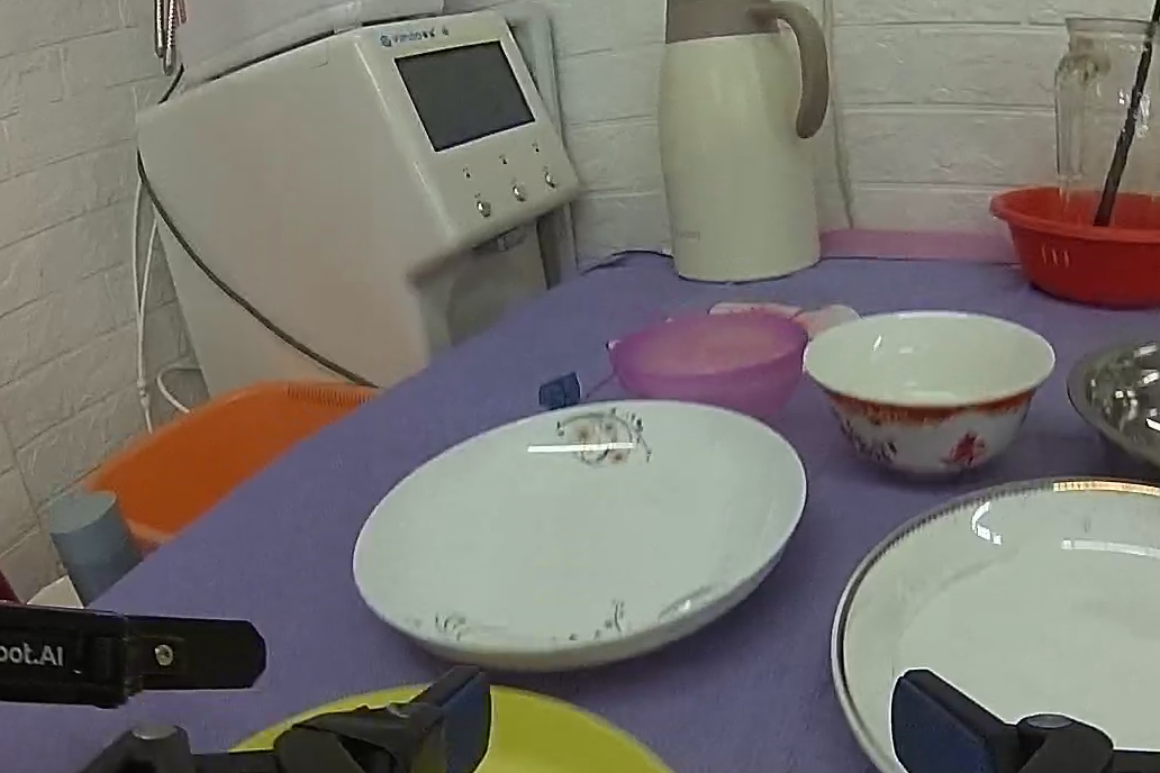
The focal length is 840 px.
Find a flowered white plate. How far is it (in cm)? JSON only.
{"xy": [586, 529], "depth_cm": 34.9}
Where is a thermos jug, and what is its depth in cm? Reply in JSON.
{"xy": [737, 134], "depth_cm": 61.8}
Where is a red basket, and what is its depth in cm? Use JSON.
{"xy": [1107, 242], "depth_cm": 49.2}
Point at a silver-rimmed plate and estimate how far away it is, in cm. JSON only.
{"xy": [1123, 630], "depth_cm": 24.4}
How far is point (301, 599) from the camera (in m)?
0.329
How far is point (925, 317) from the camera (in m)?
0.397
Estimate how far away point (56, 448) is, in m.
0.764
